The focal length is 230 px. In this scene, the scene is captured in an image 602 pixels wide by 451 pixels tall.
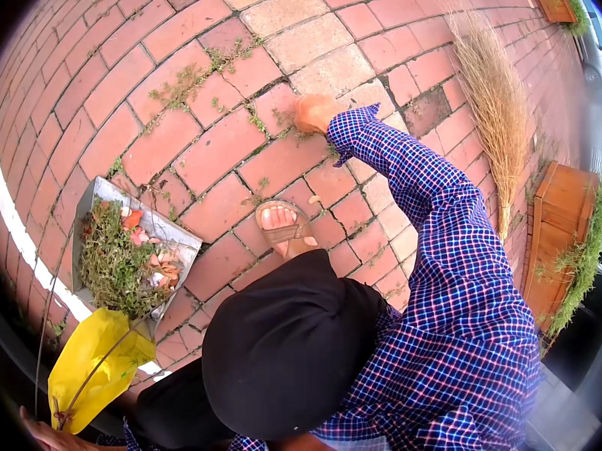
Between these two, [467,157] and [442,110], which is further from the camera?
[467,157]

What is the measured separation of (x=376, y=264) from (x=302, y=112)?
519 millimetres

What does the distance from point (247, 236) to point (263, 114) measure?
0.289m

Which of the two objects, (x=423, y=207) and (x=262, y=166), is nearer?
(x=423, y=207)

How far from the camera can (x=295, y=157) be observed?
0.517 metres

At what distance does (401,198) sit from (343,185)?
0.264 metres

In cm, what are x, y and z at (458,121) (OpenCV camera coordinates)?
(52.8, -35.2, 58.9)

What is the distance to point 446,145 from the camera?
0.616 meters

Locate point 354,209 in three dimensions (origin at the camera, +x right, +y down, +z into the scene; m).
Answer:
(0.143, -0.042, 0.605)

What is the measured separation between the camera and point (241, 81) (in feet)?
1.384

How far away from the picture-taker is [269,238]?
53.4cm

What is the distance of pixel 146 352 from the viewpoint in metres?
0.440

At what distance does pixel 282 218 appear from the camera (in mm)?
522

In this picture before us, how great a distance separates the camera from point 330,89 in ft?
1.575

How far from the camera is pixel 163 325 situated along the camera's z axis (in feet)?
1.946

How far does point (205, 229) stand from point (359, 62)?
1.871 feet

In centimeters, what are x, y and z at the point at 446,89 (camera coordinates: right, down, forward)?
(47.0, -44.3, 54.4)

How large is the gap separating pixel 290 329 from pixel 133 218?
19.77 inches

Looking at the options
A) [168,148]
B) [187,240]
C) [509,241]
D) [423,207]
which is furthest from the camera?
[509,241]

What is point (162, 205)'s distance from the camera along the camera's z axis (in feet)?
1.563

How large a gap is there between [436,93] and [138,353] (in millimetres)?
1119

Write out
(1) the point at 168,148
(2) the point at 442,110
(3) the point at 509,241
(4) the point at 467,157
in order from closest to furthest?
(1) the point at 168,148 → (2) the point at 442,110 → (4) the point at 467,157 → (3) the point at 509,241
